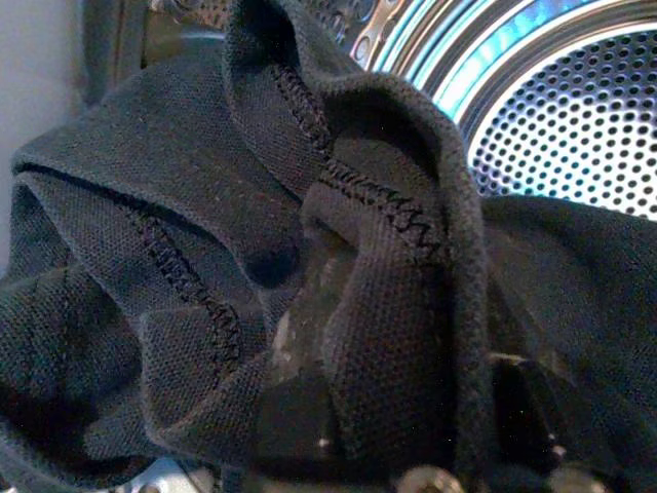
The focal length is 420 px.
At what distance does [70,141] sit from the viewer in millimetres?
89

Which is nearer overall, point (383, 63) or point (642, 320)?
point (642, 320)

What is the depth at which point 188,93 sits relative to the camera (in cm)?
10.1

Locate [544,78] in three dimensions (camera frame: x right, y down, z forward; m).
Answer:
(0.246, -0.187, 0.465)

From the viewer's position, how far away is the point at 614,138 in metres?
0.450

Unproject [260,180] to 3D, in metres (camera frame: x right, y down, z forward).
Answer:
(-0.016, -0.015, 0.097)

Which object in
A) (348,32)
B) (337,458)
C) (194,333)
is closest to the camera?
(337,458)

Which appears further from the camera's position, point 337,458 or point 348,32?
point 348,32

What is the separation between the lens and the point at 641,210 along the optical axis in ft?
1.471

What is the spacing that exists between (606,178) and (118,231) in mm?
523

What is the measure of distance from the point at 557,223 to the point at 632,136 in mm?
450

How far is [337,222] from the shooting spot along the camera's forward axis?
0.067m

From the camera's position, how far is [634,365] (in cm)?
8.1

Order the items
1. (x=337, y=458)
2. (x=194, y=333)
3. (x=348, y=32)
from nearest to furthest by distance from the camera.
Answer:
(x=337, y=458)
(x=194, y=333)
(x=348, y=32)

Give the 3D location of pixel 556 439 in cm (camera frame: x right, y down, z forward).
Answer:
(3.4, 2.9, 6.1)

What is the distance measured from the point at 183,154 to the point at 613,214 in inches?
3.91

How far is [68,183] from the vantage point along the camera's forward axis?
0.290ft

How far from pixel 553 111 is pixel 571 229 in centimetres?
44.7

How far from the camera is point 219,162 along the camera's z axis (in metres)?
0.096

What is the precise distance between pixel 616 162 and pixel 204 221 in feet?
1.685

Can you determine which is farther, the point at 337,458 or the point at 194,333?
the point at 194,333

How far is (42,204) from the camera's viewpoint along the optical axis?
0.087m
